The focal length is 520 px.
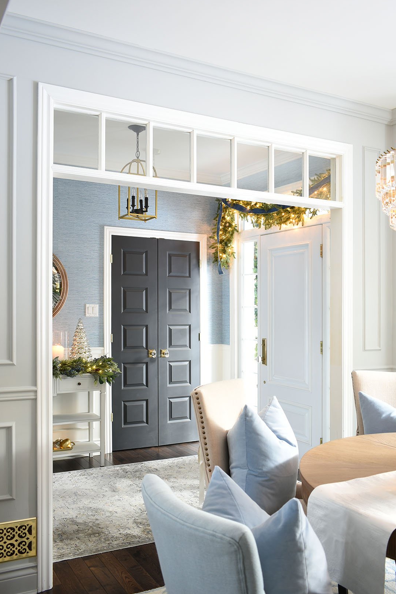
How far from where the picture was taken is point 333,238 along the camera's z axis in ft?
12.3

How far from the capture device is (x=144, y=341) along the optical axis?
17.8 feet

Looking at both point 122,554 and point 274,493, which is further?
point 122,554

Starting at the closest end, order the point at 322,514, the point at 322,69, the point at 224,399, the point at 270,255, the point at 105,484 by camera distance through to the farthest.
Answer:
the point at 322,514 → the point at 224,399 → the point at 322,69 → the point at 105,484 → the point at 270,255

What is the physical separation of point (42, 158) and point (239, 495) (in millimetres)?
1988

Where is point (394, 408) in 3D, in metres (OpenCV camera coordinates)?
(1.10, 0.62, 2.88)

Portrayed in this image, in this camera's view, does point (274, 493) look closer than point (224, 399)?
Yes

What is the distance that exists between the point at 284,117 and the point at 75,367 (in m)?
2.77

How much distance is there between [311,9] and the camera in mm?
2564

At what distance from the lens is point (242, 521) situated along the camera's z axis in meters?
1.26

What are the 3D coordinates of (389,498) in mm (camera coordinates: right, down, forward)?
(617, 649, 1642)

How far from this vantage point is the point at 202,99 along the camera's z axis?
3151 mm

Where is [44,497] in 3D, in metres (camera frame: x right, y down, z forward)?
(-0.77, 1.00, 2.57)

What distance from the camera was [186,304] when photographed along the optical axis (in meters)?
5.66

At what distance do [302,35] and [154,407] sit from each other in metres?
3.80

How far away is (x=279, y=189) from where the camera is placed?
387 centimetres

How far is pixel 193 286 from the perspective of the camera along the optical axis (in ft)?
18.7

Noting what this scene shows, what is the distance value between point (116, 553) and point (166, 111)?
2558mm

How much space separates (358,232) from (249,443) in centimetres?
209

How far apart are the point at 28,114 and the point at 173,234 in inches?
120

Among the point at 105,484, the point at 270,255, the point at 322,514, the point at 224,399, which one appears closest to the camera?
the point at 322,514

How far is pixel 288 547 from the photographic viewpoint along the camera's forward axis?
109 centimetres

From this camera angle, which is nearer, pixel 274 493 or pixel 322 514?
pixel 322 514
